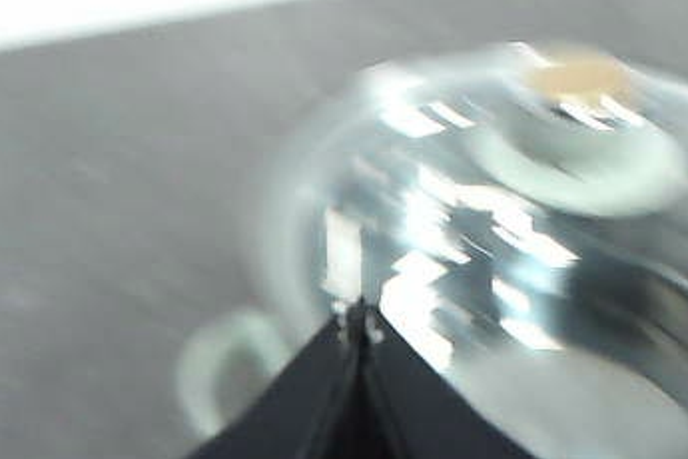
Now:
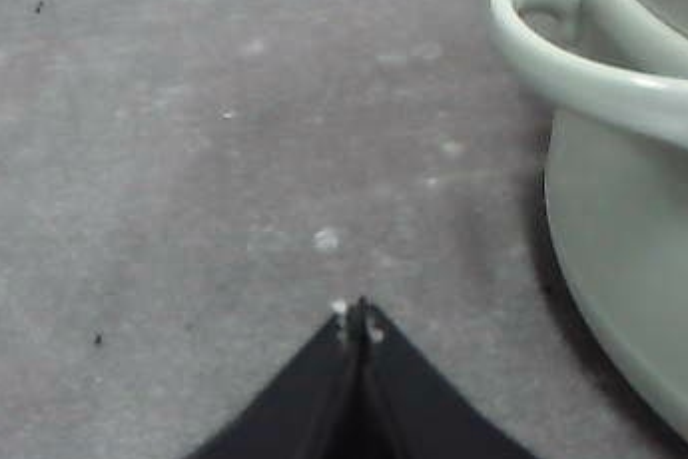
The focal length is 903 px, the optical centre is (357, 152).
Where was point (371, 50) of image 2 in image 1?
[122, 280]
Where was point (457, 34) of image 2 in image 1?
[194, 249]
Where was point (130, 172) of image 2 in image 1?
out of view
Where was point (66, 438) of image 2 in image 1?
out of view
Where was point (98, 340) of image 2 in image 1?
out of view
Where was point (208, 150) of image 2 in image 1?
out of view
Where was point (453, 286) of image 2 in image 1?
out of view
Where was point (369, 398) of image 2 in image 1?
on the gripper
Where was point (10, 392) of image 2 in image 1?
out of view
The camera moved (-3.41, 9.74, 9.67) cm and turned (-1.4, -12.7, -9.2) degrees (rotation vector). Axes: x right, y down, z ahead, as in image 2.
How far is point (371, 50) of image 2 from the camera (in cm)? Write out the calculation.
Match in image 1: (122, 280)
Lens distortion: small
Without the rotation = (122, 280) rotated by (1.4, 12.7, 9.2) degrees = (312, 232)
Shift in y = 232 - 50 = 182 px
Pixels from centre = 232 - 152 = 80 px
Depth = (focal length × move down - pixels from centre × move ahead) / shift = (903 × 9.74 - 80 × 9.67) / 182 = (8795.22 - 773.6) / 182 = 8021.62 / 182 = 44.1 cm
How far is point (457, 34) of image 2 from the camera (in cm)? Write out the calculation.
Match in image 1: (194, 249)
Lens distortion: small
Without the rotation = (194, 249) rotated by (1.4, 12.7, 9.2) degrees = (384, 214)
Shift in y = 214 - 34 = 180 px
Pixels from centre = 214 - 152 = 62 px
Depth = (focal length × move down - pixels from centre × move ahead) / shift = (903 × 9.74 - 62 × 9.67) / 180 = (8795.22 - 599.54) / 180 = 8195.68 / 180 = 45.5 cm
